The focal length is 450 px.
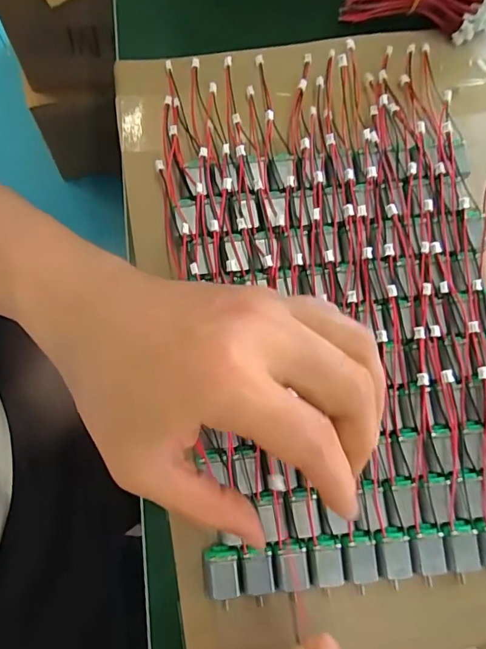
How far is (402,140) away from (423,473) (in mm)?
218

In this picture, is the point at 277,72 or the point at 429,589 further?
the point at 277,72

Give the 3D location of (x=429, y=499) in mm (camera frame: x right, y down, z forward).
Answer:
(107, 103, 261)

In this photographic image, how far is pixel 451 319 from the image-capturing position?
0.291 meters

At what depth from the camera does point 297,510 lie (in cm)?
25.1

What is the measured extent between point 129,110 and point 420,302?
0.236 meters

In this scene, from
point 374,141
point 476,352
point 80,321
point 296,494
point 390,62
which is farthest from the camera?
point 390,62

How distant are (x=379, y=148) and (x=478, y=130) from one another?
0.081 meters

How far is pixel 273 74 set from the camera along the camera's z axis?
341mm

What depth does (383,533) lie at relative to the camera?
0.253 metres

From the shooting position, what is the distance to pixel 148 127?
318mm

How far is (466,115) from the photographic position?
1.132ft

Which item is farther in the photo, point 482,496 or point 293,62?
point 293,62

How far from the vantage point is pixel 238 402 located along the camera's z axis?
0.490 feet

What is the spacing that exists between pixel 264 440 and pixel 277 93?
0.276m

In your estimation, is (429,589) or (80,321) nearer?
(80,321)

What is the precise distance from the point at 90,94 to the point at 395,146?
79.8cm

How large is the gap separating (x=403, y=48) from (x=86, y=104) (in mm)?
760

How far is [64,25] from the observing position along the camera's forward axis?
0.751 metres

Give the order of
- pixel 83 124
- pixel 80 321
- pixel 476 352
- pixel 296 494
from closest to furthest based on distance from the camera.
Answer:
pixel 80 321 < pixel 296 494 < pixel 476 352 < pixel 83 124

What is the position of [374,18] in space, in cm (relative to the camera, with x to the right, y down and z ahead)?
(9.5, -22.4, 35.9)

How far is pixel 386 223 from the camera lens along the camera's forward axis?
0.995ft

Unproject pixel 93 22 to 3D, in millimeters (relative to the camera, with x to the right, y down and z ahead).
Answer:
(-246, -483, 742)
